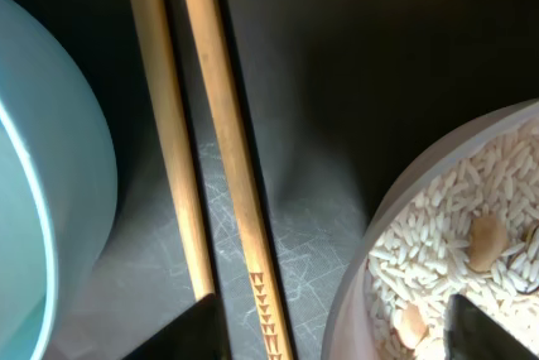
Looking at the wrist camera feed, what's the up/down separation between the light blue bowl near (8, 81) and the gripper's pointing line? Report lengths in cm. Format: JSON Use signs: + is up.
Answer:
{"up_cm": 5.7}
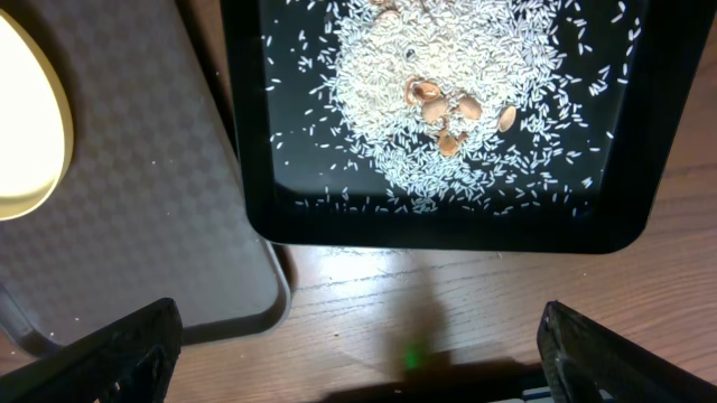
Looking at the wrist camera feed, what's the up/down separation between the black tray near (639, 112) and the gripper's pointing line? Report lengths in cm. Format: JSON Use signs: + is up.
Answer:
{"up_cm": 2.5}
